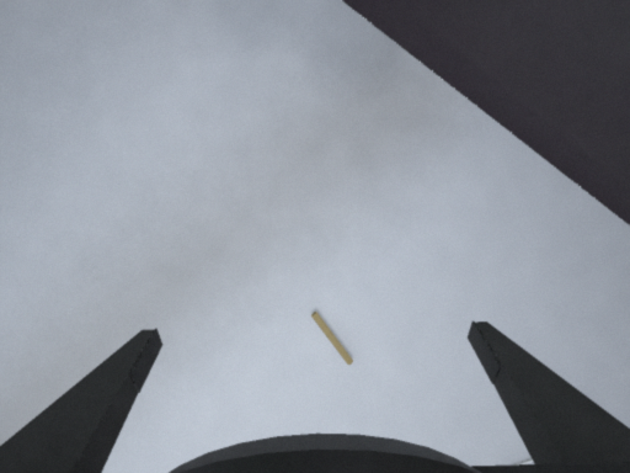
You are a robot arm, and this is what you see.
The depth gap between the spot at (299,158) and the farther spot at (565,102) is 0.106 metres.
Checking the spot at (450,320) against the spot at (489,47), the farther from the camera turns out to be the spot at (489,47).
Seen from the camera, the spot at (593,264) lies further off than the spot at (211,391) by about 0.061 metres.
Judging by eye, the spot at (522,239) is 0.351 metres from the camera.
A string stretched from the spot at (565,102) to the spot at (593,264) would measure 0.205 metres.
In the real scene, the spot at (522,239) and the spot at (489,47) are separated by 0.242 metres, point to point.
